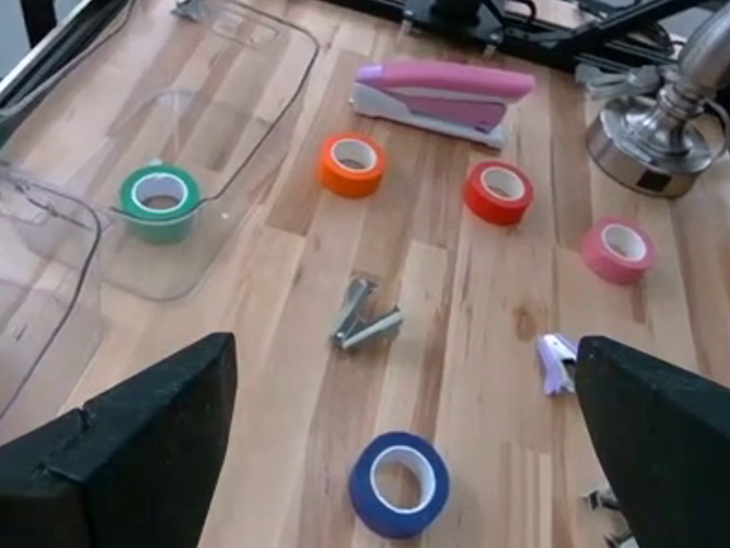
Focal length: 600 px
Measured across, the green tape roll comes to 59 mm.
